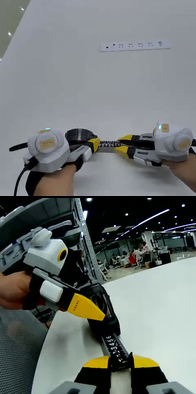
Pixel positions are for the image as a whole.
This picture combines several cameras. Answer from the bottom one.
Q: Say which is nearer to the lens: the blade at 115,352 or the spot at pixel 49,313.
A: The blade at 115,352 is closer to the camera.
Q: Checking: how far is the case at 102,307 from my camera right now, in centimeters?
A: Roughly 17.4 centimeters.
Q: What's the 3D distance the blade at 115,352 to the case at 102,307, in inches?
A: I'd say 2.8 inches.
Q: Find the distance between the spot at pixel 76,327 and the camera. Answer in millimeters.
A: The depth is 257 millimeters.
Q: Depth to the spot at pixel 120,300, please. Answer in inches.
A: 12.4 inches or so.
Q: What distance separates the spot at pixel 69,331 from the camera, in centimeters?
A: Close to 25.3 centimeters.
